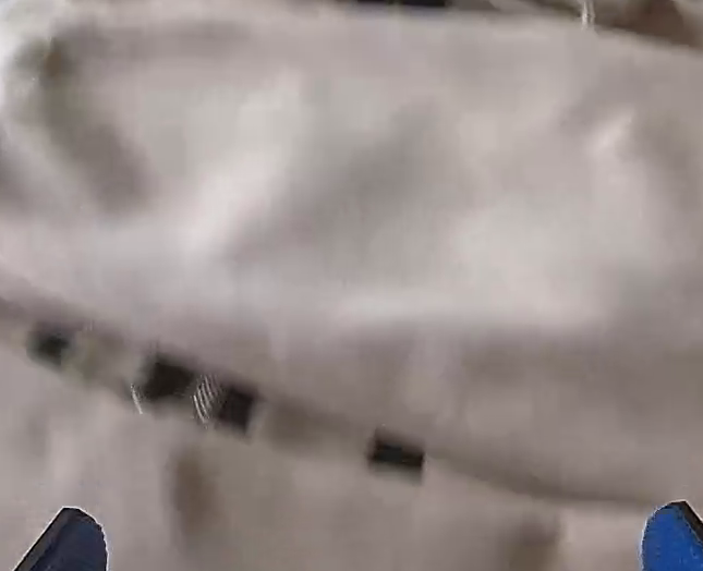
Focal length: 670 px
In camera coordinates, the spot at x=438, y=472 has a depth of 17.5 cm.
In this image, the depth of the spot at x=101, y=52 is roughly 28.6 cm.
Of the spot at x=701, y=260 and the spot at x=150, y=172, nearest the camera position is the spot at x=701, y=260.
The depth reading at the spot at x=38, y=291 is 21.8 cm.
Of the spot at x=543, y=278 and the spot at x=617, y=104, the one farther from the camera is the spot at x=617, y=104.
